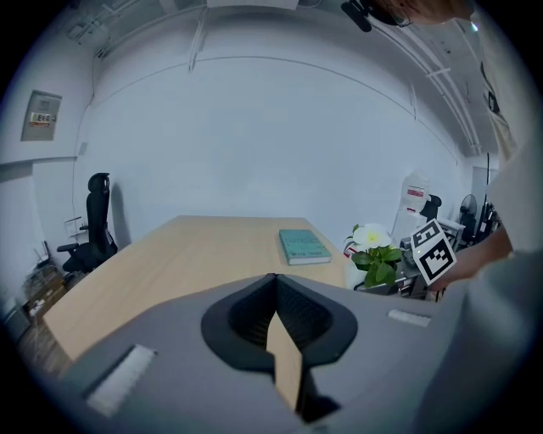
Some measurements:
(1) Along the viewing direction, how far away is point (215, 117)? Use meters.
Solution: 0.752 meters.
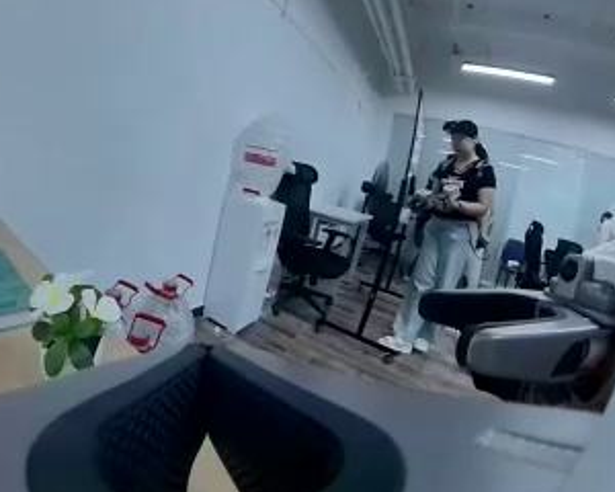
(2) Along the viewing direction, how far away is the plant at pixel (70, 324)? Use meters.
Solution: 0.245 meters.
